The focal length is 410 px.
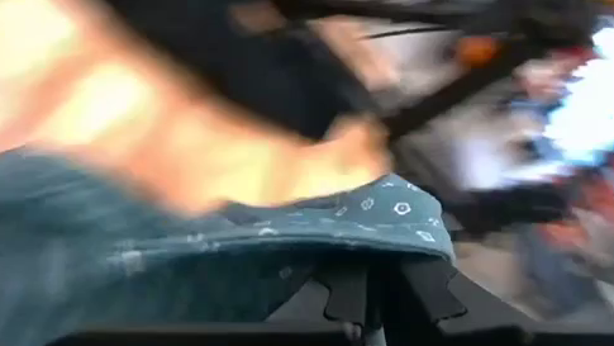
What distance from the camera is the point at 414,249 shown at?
8.0 cm

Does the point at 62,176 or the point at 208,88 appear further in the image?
the point at 208,88

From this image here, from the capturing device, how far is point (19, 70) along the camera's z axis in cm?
24.6

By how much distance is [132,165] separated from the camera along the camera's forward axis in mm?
276

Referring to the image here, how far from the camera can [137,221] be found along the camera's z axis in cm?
25.7

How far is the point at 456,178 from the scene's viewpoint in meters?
0.601

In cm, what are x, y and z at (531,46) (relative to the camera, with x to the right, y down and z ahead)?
(24.8, -14.0, 43.5)

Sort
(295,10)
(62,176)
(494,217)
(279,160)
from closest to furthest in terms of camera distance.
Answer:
(62,176) < (279,160) < (295,10) < (494,217)

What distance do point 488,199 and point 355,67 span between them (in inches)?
11.99

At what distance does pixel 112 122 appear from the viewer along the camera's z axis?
0.278 meters

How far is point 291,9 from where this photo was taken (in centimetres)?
48.7

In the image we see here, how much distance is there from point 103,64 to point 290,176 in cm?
17.4

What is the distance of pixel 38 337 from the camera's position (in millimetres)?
199

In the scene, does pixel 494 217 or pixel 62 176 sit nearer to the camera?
pixel 62 176

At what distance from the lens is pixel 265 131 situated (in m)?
0.384

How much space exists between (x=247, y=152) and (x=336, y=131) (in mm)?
135

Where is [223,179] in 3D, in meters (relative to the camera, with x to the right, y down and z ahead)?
(-0.065, 0.005, 0.326)

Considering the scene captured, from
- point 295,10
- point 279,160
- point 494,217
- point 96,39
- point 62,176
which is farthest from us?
point 494,217

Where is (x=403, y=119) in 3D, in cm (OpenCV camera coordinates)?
(12.8, -7.1, 53.8)

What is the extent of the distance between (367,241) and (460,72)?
17.91 inches

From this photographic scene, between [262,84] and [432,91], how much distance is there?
229 mm

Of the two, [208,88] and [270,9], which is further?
[270,9]

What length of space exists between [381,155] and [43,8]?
1.214 ft
